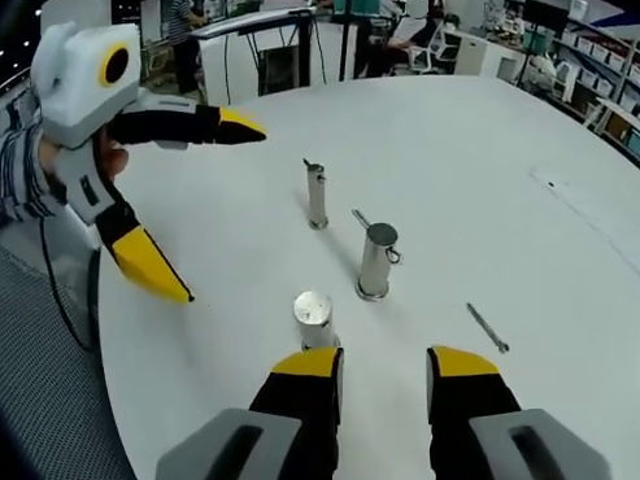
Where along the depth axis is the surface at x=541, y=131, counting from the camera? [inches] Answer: approximately 17.0 inches
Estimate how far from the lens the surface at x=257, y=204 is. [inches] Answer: approximately 11.1 inches
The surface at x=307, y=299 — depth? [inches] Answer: approximately 5.4 inches
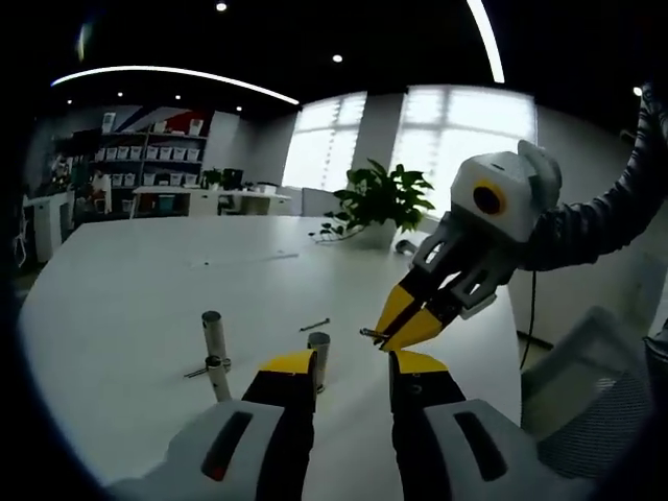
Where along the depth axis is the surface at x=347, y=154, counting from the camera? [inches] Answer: approximately 132.4 inches
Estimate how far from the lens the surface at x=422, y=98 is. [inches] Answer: approximately 95.2 inches
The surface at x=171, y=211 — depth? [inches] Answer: approximately 126.2 inches
